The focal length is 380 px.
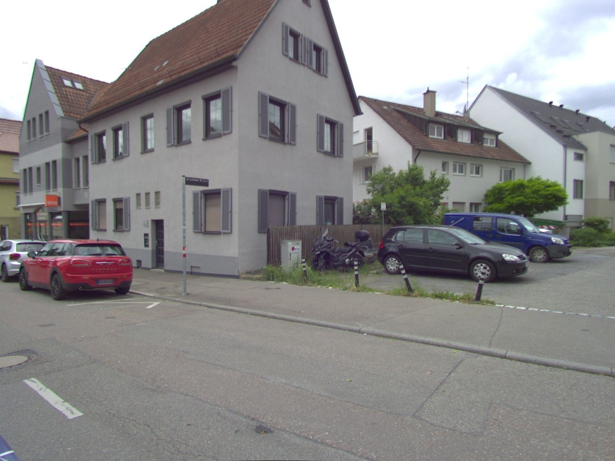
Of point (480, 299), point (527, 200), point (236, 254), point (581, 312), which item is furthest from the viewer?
point (527, 200)

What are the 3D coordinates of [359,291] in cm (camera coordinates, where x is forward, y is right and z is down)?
(917, 122, 140)

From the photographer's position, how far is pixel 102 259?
8970 mm

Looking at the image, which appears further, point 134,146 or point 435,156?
point 435,156

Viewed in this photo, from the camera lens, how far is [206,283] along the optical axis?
11084 millimetres

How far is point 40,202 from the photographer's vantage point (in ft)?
72.6

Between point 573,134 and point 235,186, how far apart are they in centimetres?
3181

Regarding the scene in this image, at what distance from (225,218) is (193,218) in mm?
1734

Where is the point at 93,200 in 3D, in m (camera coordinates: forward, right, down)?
(17.71, -10.27, -1.42)

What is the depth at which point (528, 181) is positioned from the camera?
26.8m

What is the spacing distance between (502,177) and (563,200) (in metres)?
8.60

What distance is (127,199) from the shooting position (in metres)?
15.9

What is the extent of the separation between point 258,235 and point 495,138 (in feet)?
86.8

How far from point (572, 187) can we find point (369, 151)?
50.6 ft

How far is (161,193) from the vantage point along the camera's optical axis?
14.4m

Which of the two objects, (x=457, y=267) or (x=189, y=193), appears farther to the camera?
(x=189, y=193)

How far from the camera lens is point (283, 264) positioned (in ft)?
37.6

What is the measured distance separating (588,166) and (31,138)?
40.3m

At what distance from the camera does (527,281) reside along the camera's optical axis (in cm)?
1046

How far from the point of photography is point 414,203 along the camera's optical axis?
17.2 meters

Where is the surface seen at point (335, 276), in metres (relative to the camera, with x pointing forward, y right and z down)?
(11.49, 0.82, 1.32)

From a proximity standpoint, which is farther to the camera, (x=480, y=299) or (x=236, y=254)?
(x=236, y=254)

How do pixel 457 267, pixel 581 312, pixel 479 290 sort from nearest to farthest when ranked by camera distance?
1. pixel 581 312
2. pixel 479 290
3. pixel 457 267
